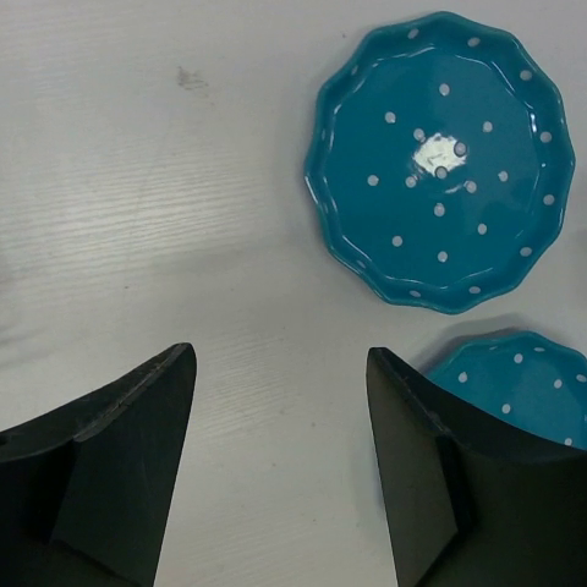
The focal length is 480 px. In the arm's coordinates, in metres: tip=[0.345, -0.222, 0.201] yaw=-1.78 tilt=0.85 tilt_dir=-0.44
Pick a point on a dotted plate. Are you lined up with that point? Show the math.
Dotted plate: at (440, 162)
Going straight down, the gripper lands at: (225, 310)
Error right in the image ≈ 0.148 m
Error up in the image ≈ 0.102 m
Image right, in the arm's axes = (cos(yaw), sin(yaw)) = (cos(-1.78), sin(-1.78)) = (-0.208, -0.978)
Image up, in the arm's axes = (-sin(yaw), cos(yaw)) = (0.978, -0.208)
Move = error right × image right + error up × image up = 0.148 × (-0.208, -0.978) + 0.102 × (0.978, -0.208) = (0.069, -0.166) m
Target = tip + move = (0.345, -0.222) + (0.069, -0.166) = (0.414, -0.388) m
Distance to move = √(0.069² + (-0.166)²) = 0.180 m
Lined up (within 0.02 m)? 0.180 ≥ 0.02, so no
